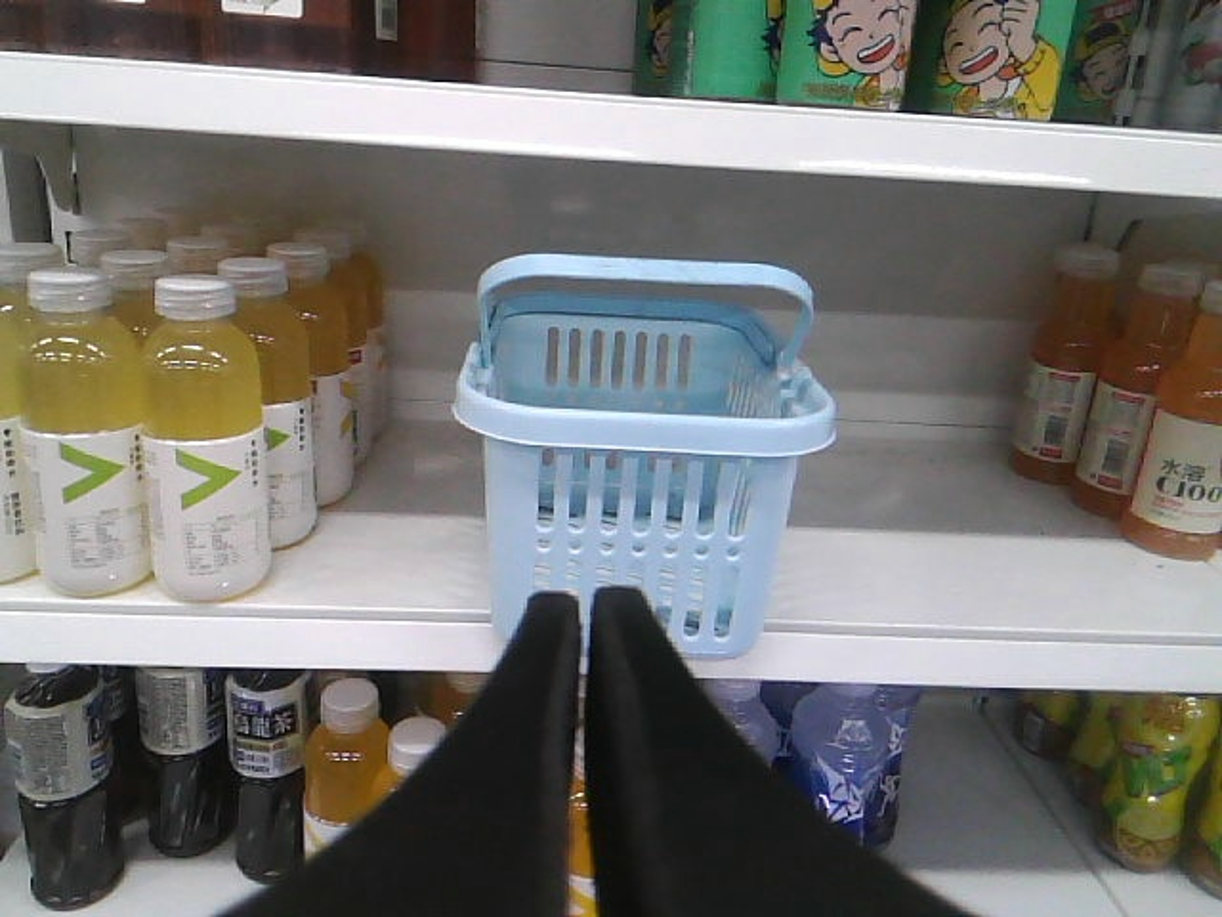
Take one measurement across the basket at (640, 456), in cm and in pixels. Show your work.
Real size ≈ 15.6 cm
Opposite edges: (483, 449), (794, 464)
Size in the image = √((794 - 483)² + (464 - 449)²) = 311 px
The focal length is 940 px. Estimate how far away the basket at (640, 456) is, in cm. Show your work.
Distance = focal length · real size / size in the image = 940 · 15.6 / 311 = 47.2 cm
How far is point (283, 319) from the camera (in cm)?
57.9
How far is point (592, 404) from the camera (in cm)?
71.2
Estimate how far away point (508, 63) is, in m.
0.774
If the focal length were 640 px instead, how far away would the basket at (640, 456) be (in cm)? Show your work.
Distance = focal length · real size / size in the image = 640 · 15.6 / 311 = 32.1 cm
